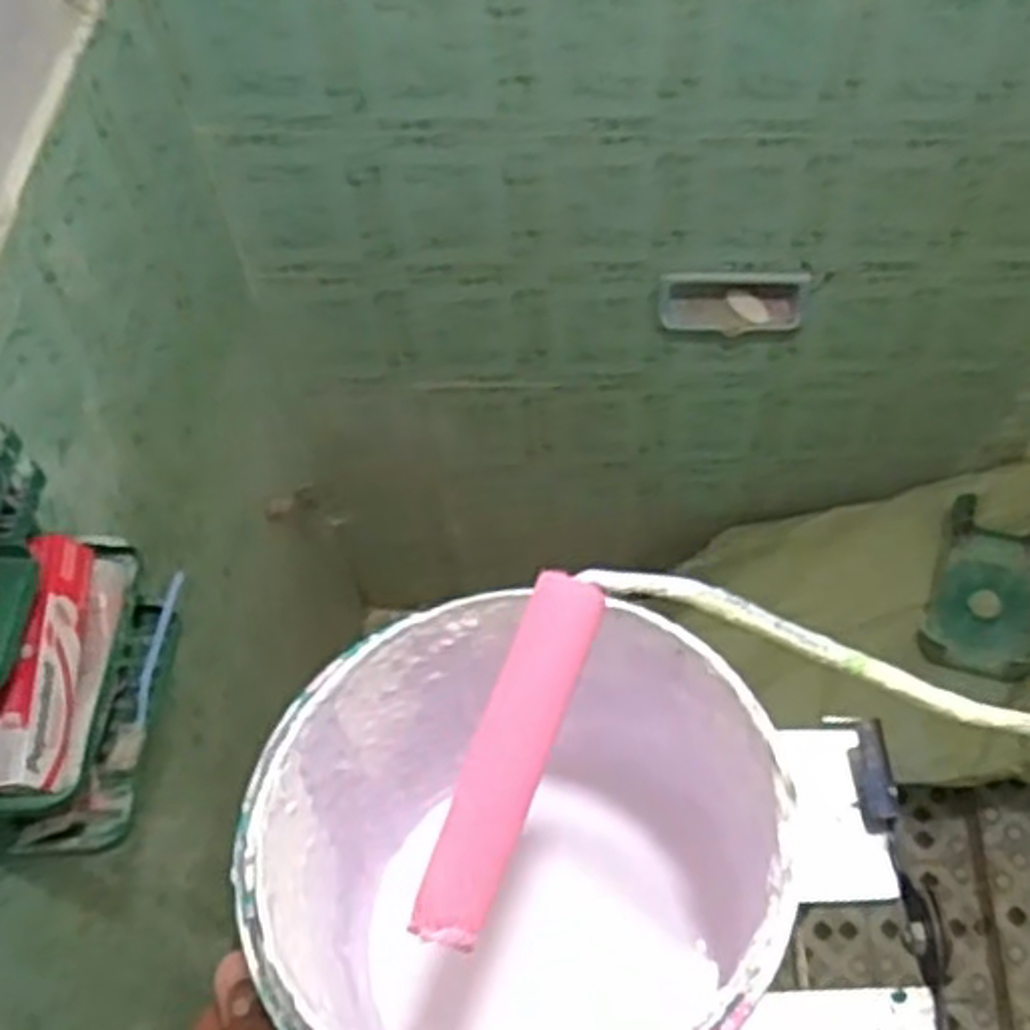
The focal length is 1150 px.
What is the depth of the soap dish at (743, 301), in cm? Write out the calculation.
Opposite edges: (656, 305), (803, 305)
Actual size ≈ 22.3 cm
Apparent size = 803 − 656 = 147 px
Distance from the camera = focal length × actual size / apparent size = 1150 × 22.3 / 147 = 174.5 cm
